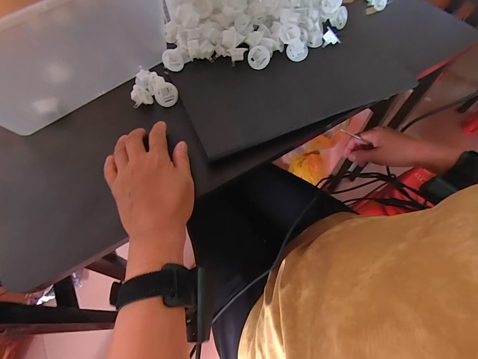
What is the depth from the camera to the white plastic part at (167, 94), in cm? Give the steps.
Opposite edges: (166, 82), (166, 107)
True size parallel to the image plane ≈ 3.7 cm
Size in the image = 107 - 82 = 25 px
Focal length ≈ 260 px
Depth = focal length * true size / size in the image = 260 * 3.7 / 25 = 38.5 cm
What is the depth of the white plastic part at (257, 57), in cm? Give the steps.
Opposite edges: (258, 45), (258, 70)
True size parallel to the image plane ≈ 3.9 cm
Size in the image = 70 - 45 = 25 px
Depth = focal length * true size / size in the image = 260 * 3.9 / 25 = 40.6 cm
